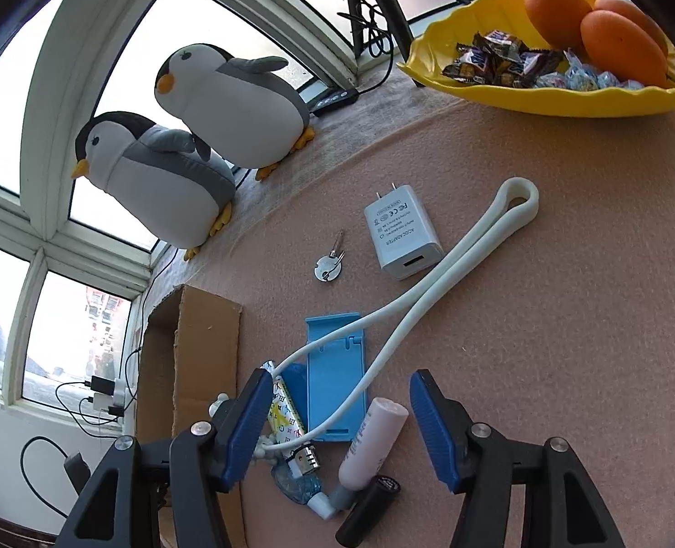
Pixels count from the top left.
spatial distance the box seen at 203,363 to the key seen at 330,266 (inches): 5
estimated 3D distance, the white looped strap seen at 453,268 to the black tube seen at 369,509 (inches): 5
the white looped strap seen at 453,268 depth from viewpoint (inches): 5
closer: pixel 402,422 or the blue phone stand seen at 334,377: pixel 402,422
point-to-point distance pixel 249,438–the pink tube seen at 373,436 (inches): 3
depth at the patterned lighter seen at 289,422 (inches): 6
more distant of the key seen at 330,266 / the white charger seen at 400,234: key
